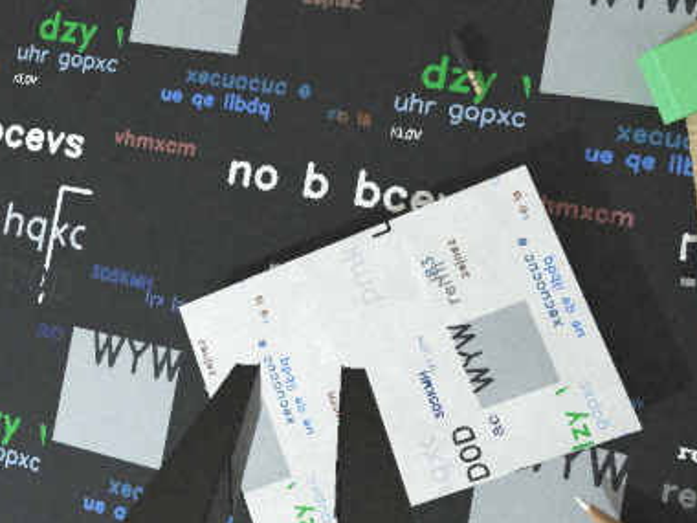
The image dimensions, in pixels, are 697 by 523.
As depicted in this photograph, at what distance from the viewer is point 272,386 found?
282mm

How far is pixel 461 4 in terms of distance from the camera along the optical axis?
268 mm

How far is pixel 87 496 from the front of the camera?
32.6cm

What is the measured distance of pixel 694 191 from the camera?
0.826 ft

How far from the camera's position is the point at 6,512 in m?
0.337

